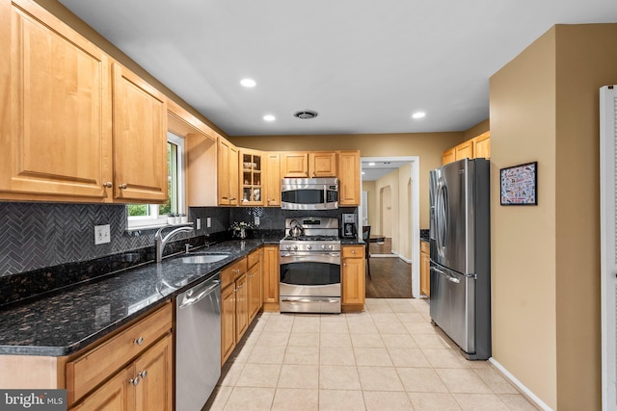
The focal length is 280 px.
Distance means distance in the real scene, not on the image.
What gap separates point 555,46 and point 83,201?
9.33 ft

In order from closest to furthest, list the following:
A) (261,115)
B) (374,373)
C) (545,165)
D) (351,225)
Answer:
(545,165)
(374,373)
(261,115)
(351,225)

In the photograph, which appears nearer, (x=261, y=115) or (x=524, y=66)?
(x=524, y=66)

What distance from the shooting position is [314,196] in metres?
3.92

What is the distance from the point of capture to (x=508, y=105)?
2.24m

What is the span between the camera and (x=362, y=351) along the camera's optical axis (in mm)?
2641

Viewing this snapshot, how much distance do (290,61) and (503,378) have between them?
303 cm

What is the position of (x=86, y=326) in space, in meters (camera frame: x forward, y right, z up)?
(1.03, -0.81, -0.44)

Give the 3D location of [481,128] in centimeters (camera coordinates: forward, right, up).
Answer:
(365, 225, 100)

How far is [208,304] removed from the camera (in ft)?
6.27

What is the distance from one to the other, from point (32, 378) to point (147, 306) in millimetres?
418

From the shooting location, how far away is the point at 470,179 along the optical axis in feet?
8.10

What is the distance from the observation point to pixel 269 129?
4.03 meters

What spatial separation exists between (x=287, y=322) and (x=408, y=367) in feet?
4.75

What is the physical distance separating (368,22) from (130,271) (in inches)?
90.3

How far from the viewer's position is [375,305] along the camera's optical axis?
3912mm

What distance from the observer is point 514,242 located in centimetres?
216

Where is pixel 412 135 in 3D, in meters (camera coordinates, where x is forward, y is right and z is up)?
(4.21, 1.56, 1.06)

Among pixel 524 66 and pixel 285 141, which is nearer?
pixel 524 66

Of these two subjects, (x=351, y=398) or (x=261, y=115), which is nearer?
(x=351, y=398)

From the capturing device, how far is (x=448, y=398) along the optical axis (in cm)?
201

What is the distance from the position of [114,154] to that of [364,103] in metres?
2.43

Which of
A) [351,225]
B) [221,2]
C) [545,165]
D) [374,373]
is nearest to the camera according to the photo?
[221,2]
